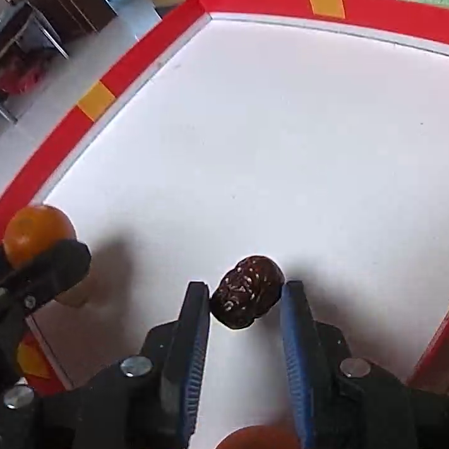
Operator: Would you mind estimating how wide the dark red date is? Measure in mm. A rough figure will do.
Robot: 18 millimeters
Operator: Can u tell how long the dark red date is
1) 106 millimeters
2) 27 millimeters
3) 53 millimeters
Robot: 2)
Operator: Which has the lower depth value, the tray or the dark red date?
1) the dark red date
2) the tray
Robot: 1)
